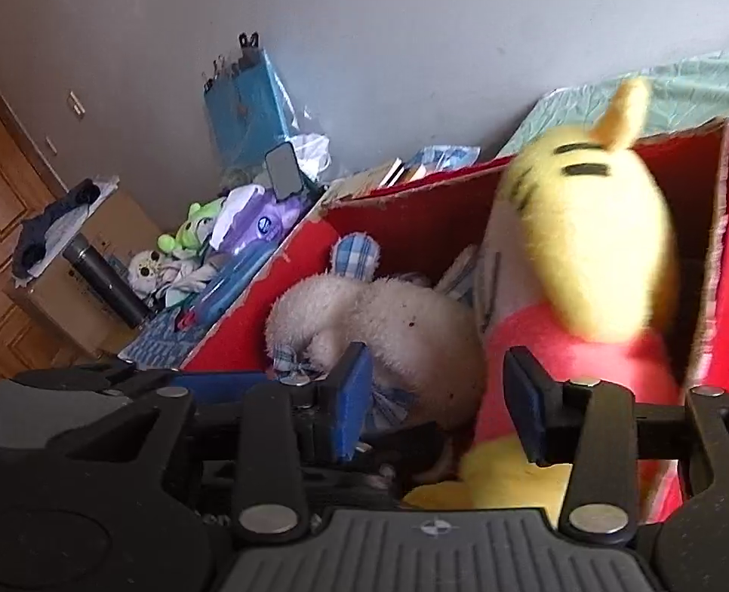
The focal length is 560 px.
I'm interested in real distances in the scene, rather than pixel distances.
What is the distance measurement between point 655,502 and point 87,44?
5.162 feet

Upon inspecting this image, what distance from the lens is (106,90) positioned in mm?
1373

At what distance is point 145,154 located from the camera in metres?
1.497

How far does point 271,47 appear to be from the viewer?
0.892 metres

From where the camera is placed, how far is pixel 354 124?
3.012ft

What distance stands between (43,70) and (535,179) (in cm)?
192.9

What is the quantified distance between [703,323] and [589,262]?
3.8 centimetres

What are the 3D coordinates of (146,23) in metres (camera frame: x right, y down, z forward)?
(-0.492, -0.564, 1.047)

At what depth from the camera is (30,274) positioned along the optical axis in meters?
1.086

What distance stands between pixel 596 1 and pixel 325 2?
1.342ft

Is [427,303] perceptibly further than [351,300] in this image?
No

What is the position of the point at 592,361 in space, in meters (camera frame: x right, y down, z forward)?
(0.065, 0.020, 0.153)

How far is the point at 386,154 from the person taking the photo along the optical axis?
926mm

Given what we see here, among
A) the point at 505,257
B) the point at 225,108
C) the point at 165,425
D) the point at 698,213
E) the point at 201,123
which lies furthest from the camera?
the point at 201,123

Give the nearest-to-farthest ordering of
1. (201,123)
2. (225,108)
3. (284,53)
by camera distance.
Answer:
(284,53), (225,108), (201,123)

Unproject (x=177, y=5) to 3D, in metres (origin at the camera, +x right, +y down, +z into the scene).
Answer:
(-0.382, -0.545, 0.945)

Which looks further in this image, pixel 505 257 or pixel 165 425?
pixel 505 257

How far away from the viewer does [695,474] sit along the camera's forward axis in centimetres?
7.0

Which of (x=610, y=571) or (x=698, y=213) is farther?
(x=698, y=213)

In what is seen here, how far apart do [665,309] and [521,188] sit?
0.064 m

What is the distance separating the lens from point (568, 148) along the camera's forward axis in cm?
18.2

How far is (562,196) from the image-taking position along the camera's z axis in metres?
0.164

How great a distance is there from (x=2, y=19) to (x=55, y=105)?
0.396m
